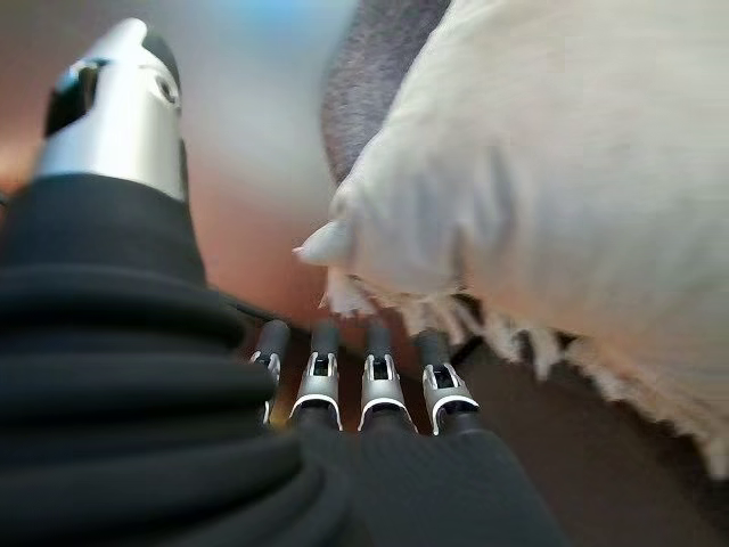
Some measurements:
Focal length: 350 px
depth from camera for the point at (477, 129)
[millimetres] Digits only.
222
In this image, which is closer: the point at (346, 376) or the point at (556, 223)?
point at (556, 223)
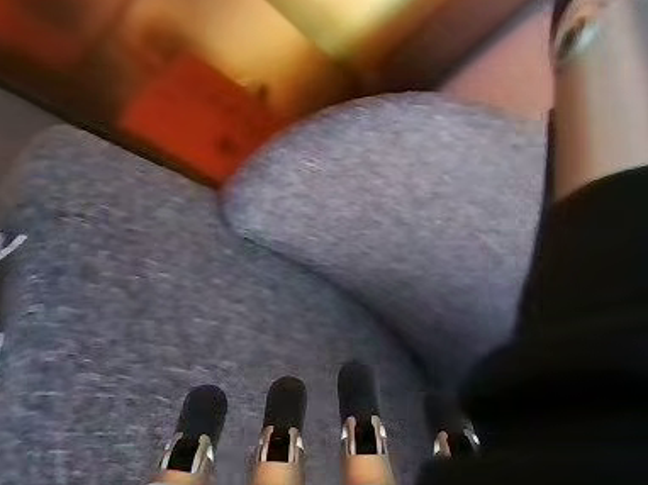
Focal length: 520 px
depth from camera for the point at (155, 341)
[millimetres] Digits only.
412
In this image, which is closer: the point at (7, 268) or the point at (340, 177)?
point at (7, 268)
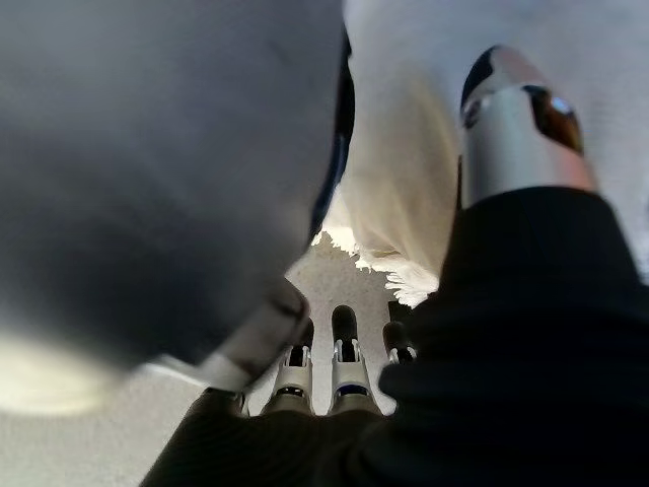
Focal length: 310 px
depth from camera for the point at (44, 462)
[millimetres] Digits only.
349
